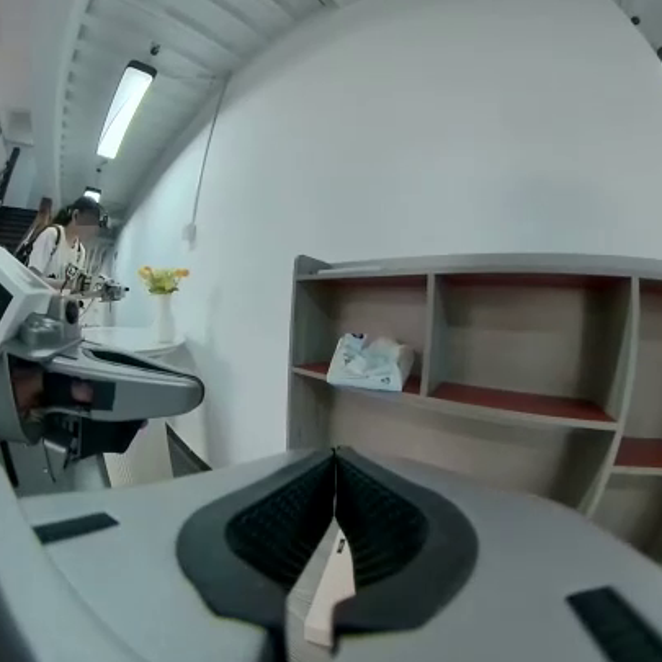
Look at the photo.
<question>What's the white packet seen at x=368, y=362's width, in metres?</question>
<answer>roughly 0.143 m</answer>
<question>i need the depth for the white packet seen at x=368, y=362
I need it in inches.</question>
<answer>roughly 17.9 in</answer>
